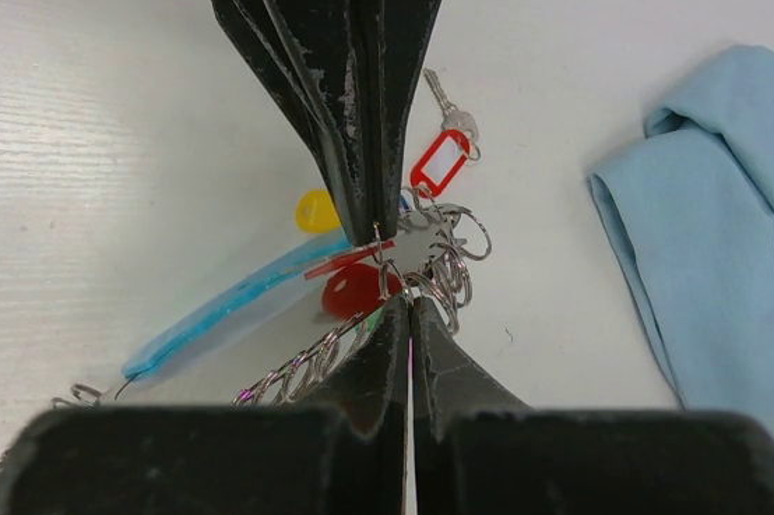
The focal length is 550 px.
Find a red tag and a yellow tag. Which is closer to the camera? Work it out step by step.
Red tag: at (444, 157), depth ≈ 32.2 cm
Yellow tag: at (315, 212), depth ≈ 28.3 cm
Comparison: 28.3 < 32.2
Answer: yellow tag
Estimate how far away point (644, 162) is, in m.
0.363
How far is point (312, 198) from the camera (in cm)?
28.3
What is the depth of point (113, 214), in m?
0.241
